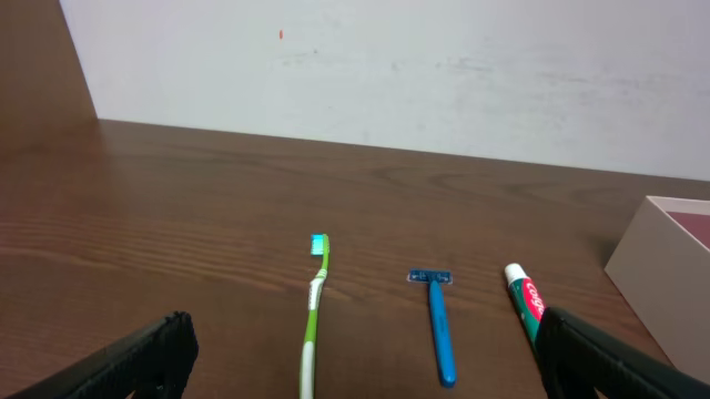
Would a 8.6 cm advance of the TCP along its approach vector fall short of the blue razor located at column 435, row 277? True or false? true
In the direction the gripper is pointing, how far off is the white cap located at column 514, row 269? about 20.6 cm
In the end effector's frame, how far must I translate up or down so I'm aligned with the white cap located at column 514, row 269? down by 13.7 cm
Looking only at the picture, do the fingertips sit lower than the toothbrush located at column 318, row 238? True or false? true
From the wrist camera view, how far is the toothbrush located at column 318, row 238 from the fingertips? about 29.5 cm
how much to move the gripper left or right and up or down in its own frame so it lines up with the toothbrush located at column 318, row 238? left by 4.1 cm; down by 13.5 cm
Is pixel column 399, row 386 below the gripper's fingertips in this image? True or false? true
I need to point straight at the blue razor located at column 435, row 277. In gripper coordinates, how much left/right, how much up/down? right by 7.5 cm; down by 14.6 cm
